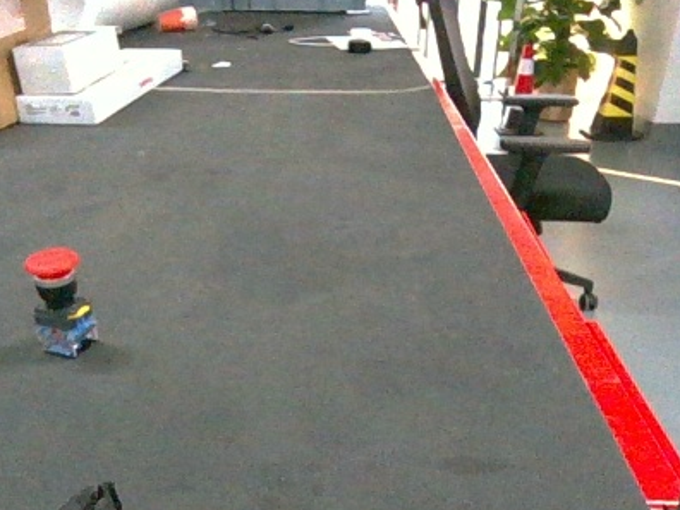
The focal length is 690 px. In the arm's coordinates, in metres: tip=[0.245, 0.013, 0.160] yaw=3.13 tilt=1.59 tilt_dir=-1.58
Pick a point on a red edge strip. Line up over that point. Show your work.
Red edge strip: pixel (656, 466)
Spot straight below the gripper: below the picture
Offset right in the picture ≈ 0.197 m
Offset up in the picture ≈ 0.276 m
Picture right, in the arm's axes = (cos(yaw), sin(yaw)) = (cos(3.13), sin(3.13)) = (-1.000, 0.012)
Picture up, in the arm's axes = (-sin(yaw), cos(yaw)) = (-0.012, -1.000)
Move = offset right × picture right + offset up × picture up = 0.197 × (-1.000, 0.012) + 0.276 × (-0.012, -1.000) = (-0.200, -0.274) m
New position = tip + move = (0.245, 0.013) + (-0.200, -0.274) = (0.045, -0.261) m
Distance to move = √((-0.200)² + (-0.274)²) = 0.339 m
Lined up to begin with (within 0.02 m)? 0.339 ≥ 0.02, so no
